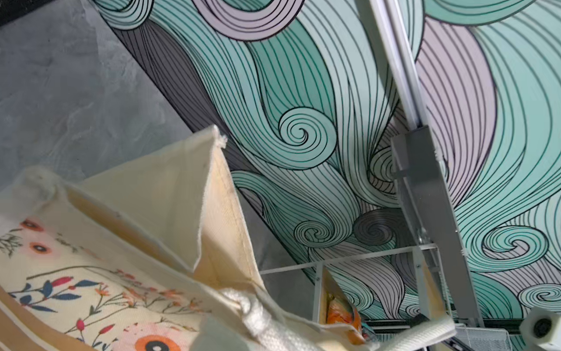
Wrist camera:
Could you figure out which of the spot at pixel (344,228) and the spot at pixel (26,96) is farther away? The spot at pixel (344,228) lies farther out.
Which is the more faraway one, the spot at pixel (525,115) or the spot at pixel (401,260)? It's the spot at pixel (401,260).
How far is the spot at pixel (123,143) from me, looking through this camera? Estimated at 44.7 cm.
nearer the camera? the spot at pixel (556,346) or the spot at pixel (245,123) The spot at pixel (556,346) is nearer.
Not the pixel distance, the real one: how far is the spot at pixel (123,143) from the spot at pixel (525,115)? Roughly 64.1 cm in a straight line.
